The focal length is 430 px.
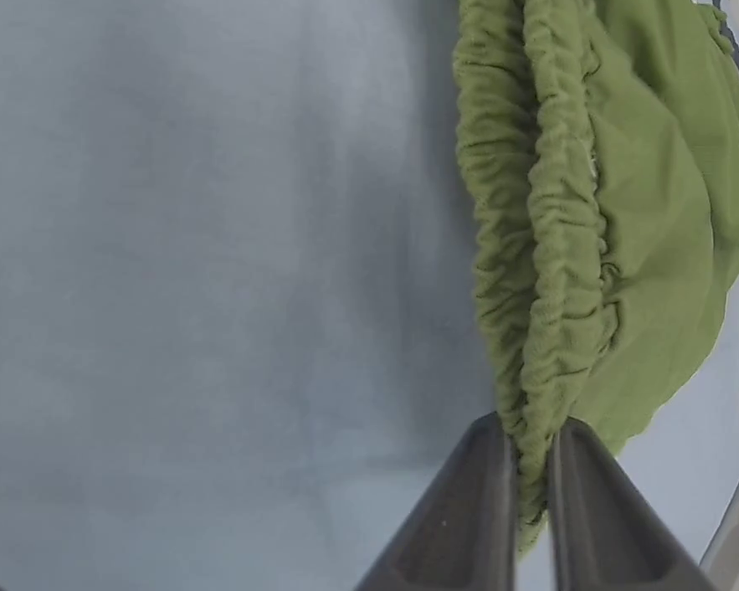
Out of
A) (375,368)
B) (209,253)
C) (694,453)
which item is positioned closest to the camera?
(209,253)

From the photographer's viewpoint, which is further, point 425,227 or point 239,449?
point 425,227

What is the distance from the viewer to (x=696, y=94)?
0.127m

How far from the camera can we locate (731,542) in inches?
12.71

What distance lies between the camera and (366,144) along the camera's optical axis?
10.0 centimetres

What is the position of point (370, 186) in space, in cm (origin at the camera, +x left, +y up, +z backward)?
(0.0, 2.5, -10.2)

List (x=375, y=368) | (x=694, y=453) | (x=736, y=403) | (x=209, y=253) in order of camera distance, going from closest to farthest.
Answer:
(x=209, y=253) < (x=375, y=368) < (x=694, y=453) < (x=736, y=403)

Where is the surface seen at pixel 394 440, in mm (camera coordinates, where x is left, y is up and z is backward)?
(-5, -35, -106)

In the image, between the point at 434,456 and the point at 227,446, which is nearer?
the point at 227,446

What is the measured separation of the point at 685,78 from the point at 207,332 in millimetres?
180

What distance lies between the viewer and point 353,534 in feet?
0.325

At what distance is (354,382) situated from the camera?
10.1 cm

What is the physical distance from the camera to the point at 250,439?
0.087 metres

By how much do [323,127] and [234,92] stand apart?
2.1cm

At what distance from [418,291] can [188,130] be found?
0.063 meters

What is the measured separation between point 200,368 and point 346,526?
4.7 centimetres

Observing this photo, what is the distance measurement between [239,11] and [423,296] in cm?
7.8

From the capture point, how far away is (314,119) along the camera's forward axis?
0.092m

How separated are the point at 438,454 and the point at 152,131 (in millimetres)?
98

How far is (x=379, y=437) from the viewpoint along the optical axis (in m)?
0.104

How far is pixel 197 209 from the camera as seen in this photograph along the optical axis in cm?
8.0

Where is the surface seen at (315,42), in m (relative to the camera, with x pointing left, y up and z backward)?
(0.015, 0.055, -0.090)
